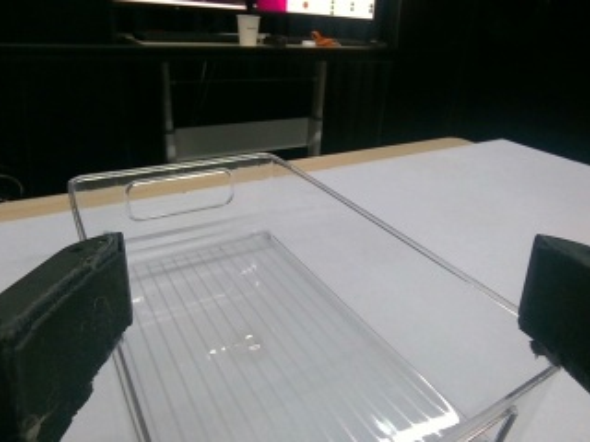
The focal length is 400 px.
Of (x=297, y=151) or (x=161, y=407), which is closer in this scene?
(x=161, y=407)

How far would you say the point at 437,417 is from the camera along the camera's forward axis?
8.49 inches

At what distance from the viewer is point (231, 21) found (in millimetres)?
1562

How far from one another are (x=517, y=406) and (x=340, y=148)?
2.369 m

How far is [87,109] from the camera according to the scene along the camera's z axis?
1.267 metres

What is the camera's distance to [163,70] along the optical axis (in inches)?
60.20

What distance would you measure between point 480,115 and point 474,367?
1.186m

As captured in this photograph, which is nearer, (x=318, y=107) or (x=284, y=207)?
(x=284, y=207)

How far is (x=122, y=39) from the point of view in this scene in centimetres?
137.8

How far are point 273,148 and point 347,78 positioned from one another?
59.4cm

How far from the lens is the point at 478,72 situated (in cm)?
122.4

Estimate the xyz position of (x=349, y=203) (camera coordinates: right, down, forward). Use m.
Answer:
(0.036, -0.012, 0.267)

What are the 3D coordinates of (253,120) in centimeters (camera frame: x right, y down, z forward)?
(-21.1, -51.1, 203.5)

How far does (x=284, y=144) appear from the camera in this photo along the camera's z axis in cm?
214.1

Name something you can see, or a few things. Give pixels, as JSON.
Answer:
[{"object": "clear tray", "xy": [268, 332]}]

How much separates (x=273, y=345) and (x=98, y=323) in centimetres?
19.4

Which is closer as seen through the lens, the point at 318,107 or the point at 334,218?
the point at 334,218

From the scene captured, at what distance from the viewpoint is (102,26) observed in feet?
3.747
